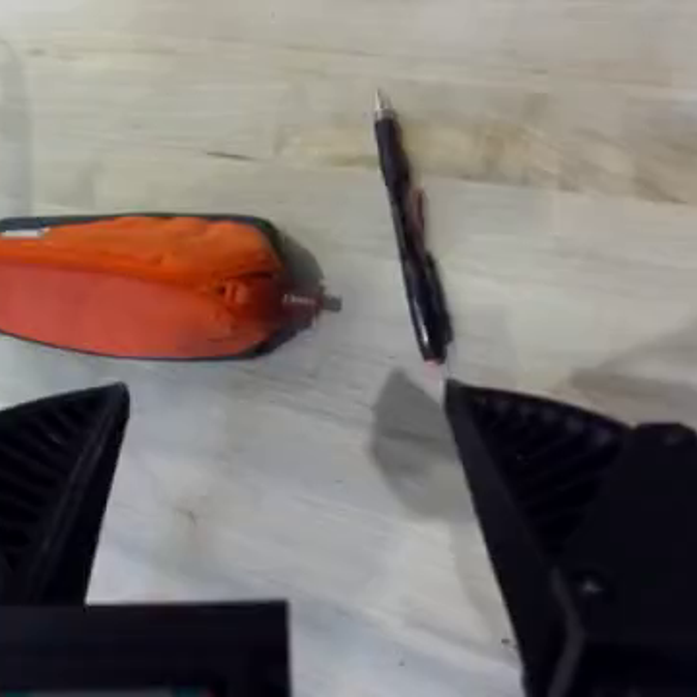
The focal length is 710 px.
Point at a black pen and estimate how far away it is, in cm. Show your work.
Position in the image: (426, 297)
Endpoints: (380, 91), (439, 363)
Size in pixels = sqrt((439 - 380)^2 + (363 - 91)^2) = 278 px
True size: about 14.8 cm
Depth = focal length * true size / size in pixels = 710 * 14.8 / 278 = 37.8 cm
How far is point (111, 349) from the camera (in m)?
0.39
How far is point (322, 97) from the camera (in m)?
0.39
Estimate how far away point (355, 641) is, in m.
0.37
